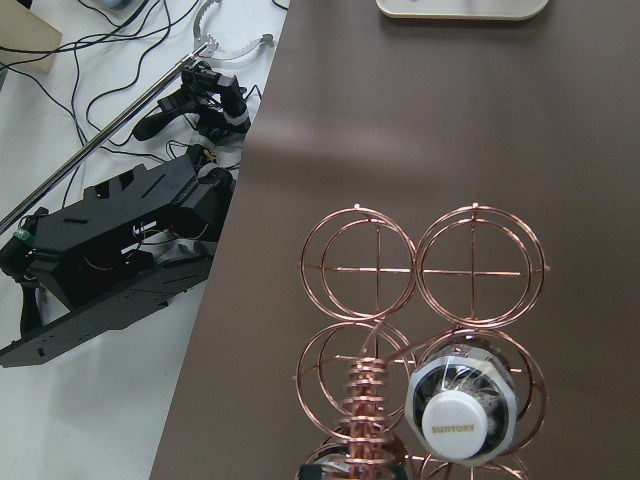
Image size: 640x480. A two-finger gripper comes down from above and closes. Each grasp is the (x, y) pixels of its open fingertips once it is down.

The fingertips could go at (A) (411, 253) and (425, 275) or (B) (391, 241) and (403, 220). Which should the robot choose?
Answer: B

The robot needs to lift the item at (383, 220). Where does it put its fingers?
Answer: [[393, 246], [407, 222]]

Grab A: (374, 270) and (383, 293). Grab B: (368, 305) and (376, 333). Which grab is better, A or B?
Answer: B

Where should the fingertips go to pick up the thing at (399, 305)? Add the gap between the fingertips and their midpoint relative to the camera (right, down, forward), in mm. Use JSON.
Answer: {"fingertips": [[359, 308], [368, 331]], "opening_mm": 28, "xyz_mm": [50, 89, 533]}

